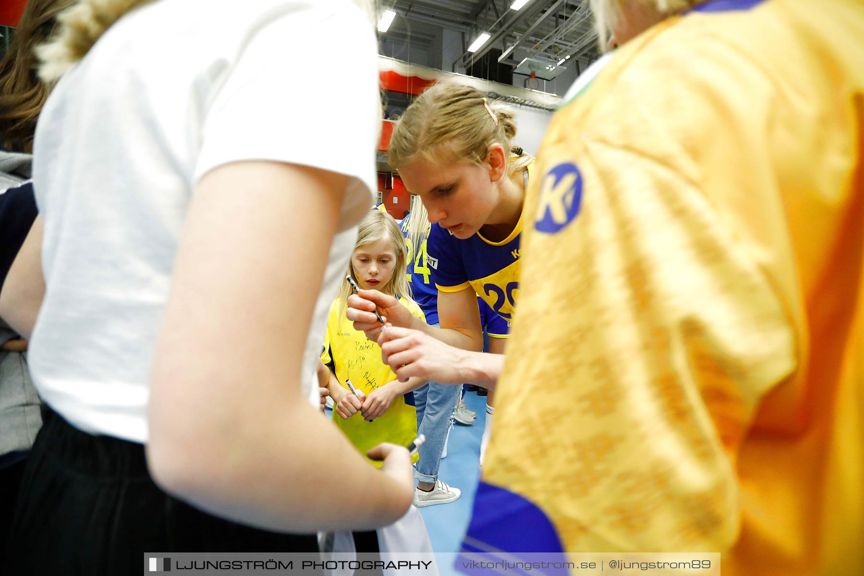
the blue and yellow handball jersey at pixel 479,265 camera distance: 126 cm.
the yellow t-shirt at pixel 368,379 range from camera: 142 cm.
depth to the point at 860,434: 39 cm.
